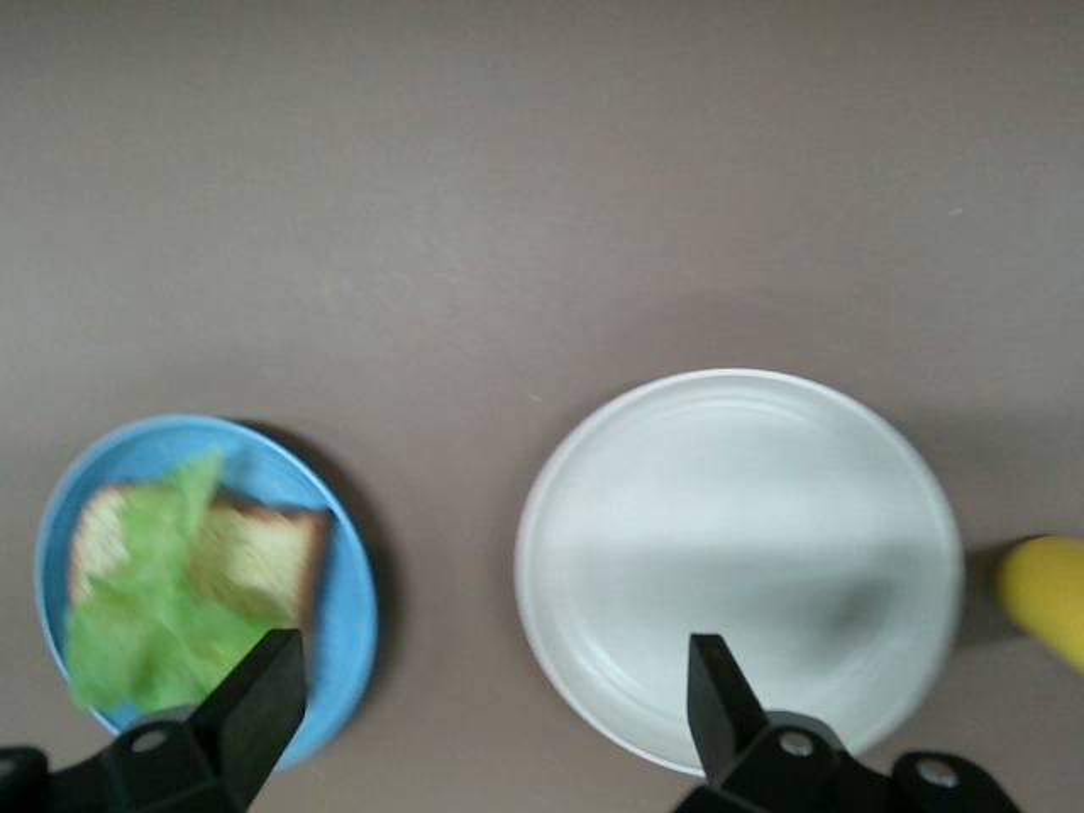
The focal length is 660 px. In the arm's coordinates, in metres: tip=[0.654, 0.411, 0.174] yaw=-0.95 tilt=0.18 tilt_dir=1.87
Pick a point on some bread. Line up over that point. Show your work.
Bread: pixel (258, 554)
Where the gripper would land: (575, 515)
Error right in the image: about -0.165 m
Error up in the image: about -0.023 m
Image right, in the arm's axes = (cos(yaw), sin(yaw)) = (cos(-0.95), sin(-0.95)) = (0.582, -0.813)
Image up, in the arm's axes = (-sin(yaw), cos(yaw)) = (0.813, 0.582)
Move = error right * image right + error up * image up = -0.165 * (0.582, -0.813) + (-0.023) * (0.813, 0.582) = (-0.115, 0.121) m
Goal = tip + move = (0.654, 0.411) + (-0.115, 0.121) = (0.539, 0.532) m
Length of the move = sqrt((-0.115)^2 + 0.121^2) = 0.167 m
Lined up before moving (within 0.02 m)? 0.167 >= 0.02, so no
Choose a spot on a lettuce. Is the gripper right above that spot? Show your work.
Lettuce: pixel (144, 644)
Where the gripper would land: (575, 515)
Error right in the image: about -0.217 m
Error up in the image: about -0.066 m
Image right, in the arm's axes = (cos(yaw), sin(yaw)) = (cos(-0.95), sin(-0.95)) = (0.582, -0.813)
Image up, in the arm's axes = (-sin(yaw), cos(yaw)) = (0.813, 0.582)
Move = error right * image right + error up * image up = -0.217 * (0.582, -0.813) + (-0.066) * (0.813, 0.582) = (-0.180, 0.138) m
Goal = tip + move = (0.654, 0.411) + (-0.180, 0.138) = (0.474, 0.549) m
Length of the move = sqrt((-0.180)^2 + 0.138^2) = 0.227 m
Lined up (within 0.02 m)? 0.227 >= 0.02, so no
